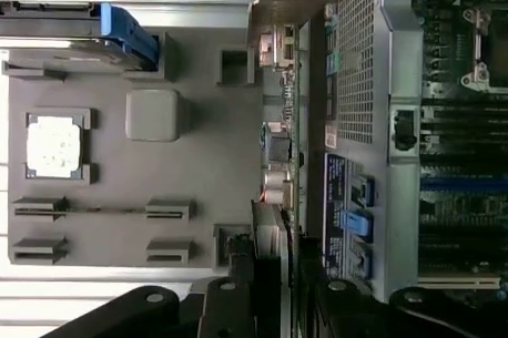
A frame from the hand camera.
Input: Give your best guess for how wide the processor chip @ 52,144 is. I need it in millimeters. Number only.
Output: 44
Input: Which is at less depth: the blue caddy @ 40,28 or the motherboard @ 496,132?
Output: blue caddy
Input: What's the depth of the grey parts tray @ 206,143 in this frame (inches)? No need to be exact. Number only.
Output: 15
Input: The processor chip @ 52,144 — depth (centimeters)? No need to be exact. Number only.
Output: 36
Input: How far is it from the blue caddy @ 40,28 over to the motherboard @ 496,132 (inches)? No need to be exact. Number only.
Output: 14
